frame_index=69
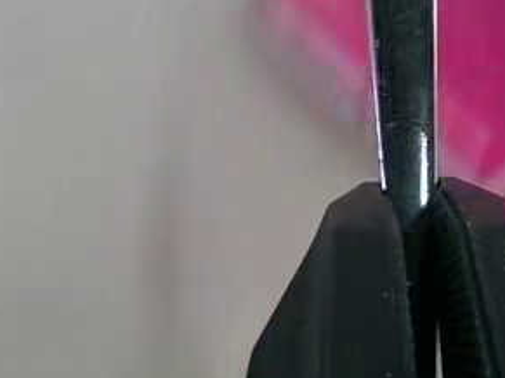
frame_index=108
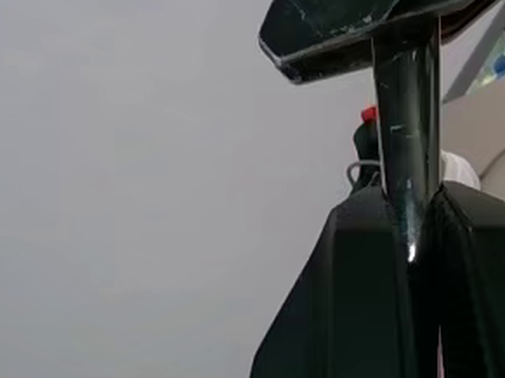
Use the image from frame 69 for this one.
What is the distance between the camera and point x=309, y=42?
That's 27.5 centimeters.
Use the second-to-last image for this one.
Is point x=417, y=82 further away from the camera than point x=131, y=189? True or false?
false
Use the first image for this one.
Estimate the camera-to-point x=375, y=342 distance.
It's roughly 6.2 centimeters from the lens.
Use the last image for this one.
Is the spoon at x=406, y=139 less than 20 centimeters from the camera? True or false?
true
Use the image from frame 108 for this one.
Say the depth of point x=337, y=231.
7.7 centimeters, roughly.
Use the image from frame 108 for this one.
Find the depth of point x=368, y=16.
I'd say 9.4 centimeters.
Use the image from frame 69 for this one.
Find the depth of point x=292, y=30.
Approximately 28.6 centimeters.
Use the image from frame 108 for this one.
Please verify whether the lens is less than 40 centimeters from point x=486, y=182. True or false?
false
